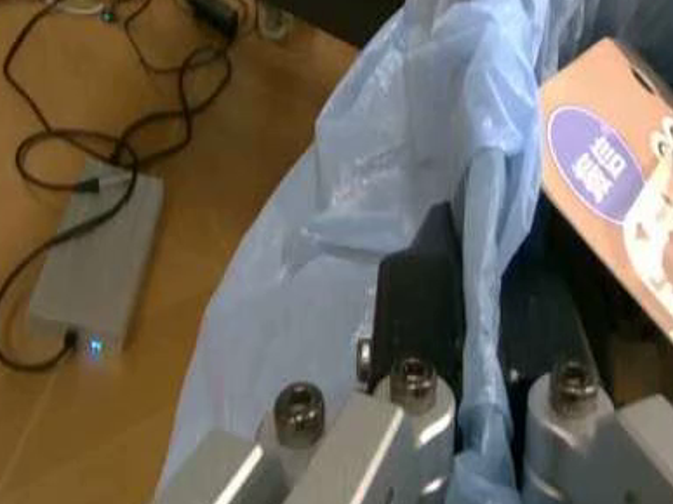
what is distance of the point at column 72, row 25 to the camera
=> 1236 millimeters
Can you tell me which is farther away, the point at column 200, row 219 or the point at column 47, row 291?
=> the point at column 200, row 219
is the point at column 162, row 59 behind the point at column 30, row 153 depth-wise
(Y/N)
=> Y
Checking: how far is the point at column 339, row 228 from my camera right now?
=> 154 millimeters
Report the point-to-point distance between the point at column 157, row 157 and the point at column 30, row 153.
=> 204 millimeters
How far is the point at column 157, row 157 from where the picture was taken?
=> 1135 millimeters
